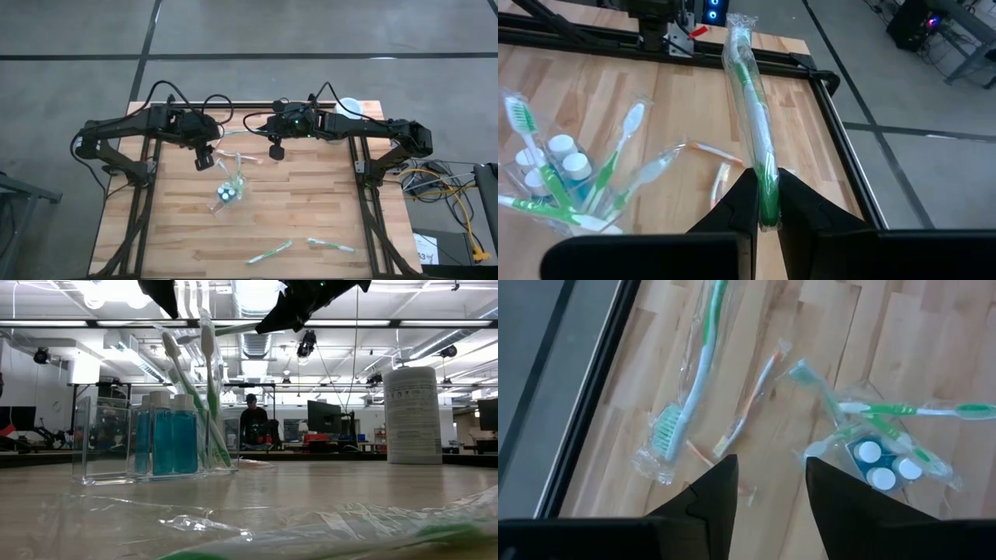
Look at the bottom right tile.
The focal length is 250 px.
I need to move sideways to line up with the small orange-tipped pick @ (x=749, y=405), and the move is 1.1 cm to the left.
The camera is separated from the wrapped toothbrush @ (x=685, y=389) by 39.7 cm.
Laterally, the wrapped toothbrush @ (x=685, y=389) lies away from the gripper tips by 11.1 cm to the left.
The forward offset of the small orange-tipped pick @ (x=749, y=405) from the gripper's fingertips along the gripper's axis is 26.7 cm.
